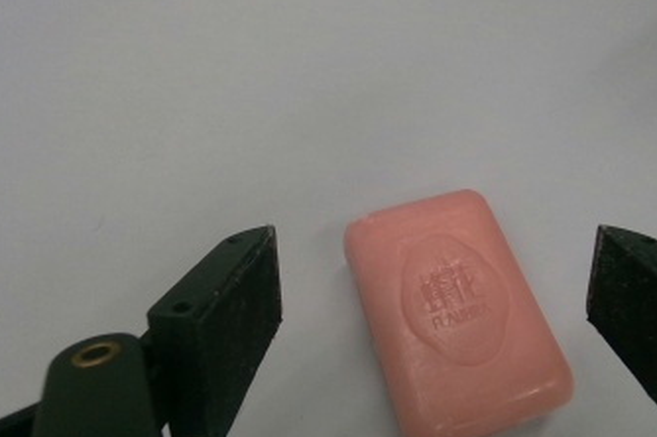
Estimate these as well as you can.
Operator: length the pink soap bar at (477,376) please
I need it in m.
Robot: About 0.074 m, I think.
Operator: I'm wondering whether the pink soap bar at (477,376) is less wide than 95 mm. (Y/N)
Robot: Y
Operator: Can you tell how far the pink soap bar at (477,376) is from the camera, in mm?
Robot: About 120 mm from the camera.
